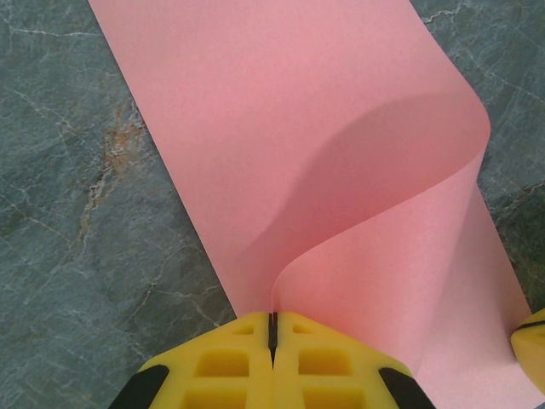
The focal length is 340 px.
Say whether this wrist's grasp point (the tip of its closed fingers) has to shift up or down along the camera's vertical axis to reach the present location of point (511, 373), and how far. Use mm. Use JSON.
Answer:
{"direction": "down", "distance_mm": 24}

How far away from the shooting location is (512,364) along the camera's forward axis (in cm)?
11.5

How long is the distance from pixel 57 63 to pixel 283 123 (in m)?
0.069

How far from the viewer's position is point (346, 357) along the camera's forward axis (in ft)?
0.224

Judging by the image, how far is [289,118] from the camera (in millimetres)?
104

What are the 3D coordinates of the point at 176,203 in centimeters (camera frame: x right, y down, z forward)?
(-2.8, -0.1, 10.1)

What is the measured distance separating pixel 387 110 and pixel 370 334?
7.2 centimetres

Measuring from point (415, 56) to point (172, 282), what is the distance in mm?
108

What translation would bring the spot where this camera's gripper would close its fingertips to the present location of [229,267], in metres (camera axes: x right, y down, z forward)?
(-0.013, -0.016, 0.009)

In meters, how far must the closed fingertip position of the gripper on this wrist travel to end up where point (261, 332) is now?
0.017

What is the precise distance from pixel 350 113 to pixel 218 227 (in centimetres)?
5.5

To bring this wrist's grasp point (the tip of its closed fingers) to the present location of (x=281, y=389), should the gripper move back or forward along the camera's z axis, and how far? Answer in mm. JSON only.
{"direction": "back", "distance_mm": 37}

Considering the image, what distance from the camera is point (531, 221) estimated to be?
118 mm

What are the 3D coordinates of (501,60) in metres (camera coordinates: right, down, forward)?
(0.083, -0.051, 0.118)

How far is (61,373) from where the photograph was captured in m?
0.096

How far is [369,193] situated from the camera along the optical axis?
10.8 cm

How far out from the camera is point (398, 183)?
4.31 inches

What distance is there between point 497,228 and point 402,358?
0.184 ft

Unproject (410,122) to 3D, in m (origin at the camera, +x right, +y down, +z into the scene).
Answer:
(0.047, -0.027, 0.110)

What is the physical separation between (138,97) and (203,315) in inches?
2.71

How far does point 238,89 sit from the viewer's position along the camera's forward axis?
102 mm

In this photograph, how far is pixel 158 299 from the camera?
3.95 inches
